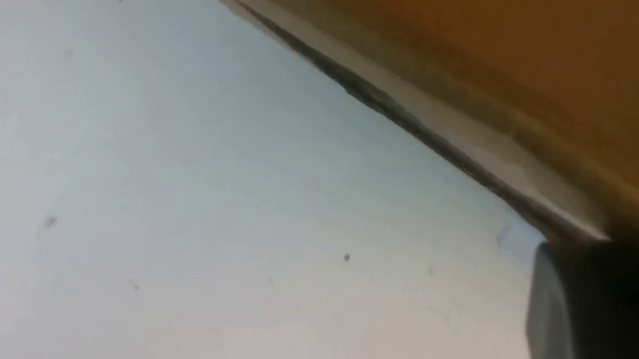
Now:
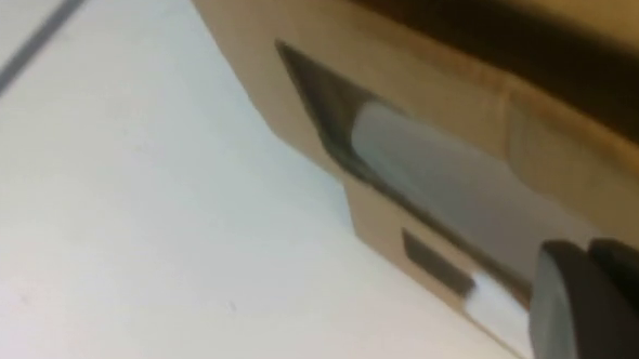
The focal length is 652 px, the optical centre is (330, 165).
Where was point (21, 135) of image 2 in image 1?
out of view
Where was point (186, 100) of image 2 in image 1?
out of view
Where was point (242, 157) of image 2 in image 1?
out of view
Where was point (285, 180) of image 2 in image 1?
out of view
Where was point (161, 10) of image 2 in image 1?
out of view
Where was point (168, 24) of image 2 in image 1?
out of view
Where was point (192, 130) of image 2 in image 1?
out of view
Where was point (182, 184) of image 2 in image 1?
out of view
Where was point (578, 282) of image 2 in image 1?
on the gripper
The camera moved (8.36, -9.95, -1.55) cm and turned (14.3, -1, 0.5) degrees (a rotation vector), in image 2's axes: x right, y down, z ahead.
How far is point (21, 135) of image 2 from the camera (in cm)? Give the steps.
Match in image 1: out of view, so can't triangulate
Depth ≈ 60.2 cm
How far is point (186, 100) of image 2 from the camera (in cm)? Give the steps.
Match in image 1: out of view, so can't triangulate
Depth ≈ 56.8 cm
